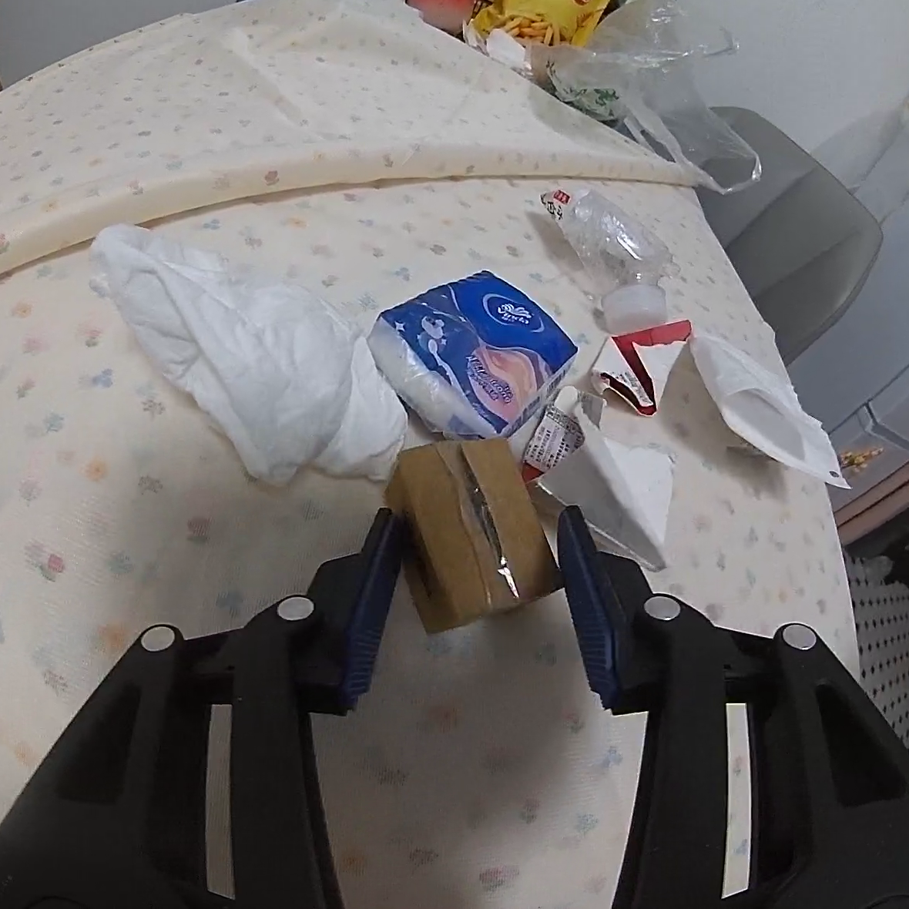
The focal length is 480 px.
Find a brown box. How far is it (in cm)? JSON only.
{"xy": [482, 555], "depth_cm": 11.1}
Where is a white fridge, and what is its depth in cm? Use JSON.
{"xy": [880, 364], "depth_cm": 79.6}
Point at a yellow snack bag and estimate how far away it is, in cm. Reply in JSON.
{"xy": [563, 10], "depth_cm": 54.8}
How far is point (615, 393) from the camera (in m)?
0.20
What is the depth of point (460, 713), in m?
0.11
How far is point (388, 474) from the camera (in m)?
0.14
